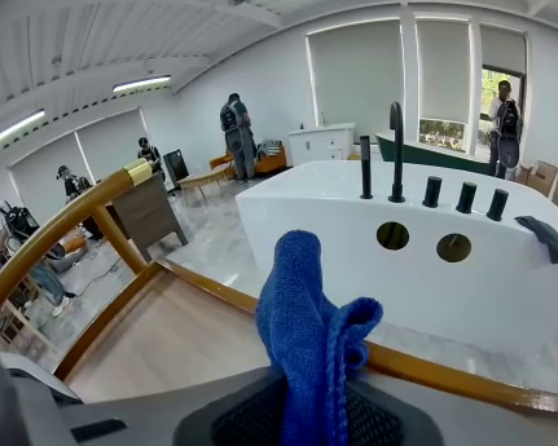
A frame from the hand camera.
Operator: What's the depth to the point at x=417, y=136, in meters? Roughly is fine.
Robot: Depth: 2.72 m.
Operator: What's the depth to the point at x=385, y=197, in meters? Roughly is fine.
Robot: Depth: 0.60 m.
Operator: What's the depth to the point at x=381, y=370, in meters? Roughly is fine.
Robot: Depth: 0.08 m.
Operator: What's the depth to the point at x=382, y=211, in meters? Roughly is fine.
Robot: Depth: 0.57 m.
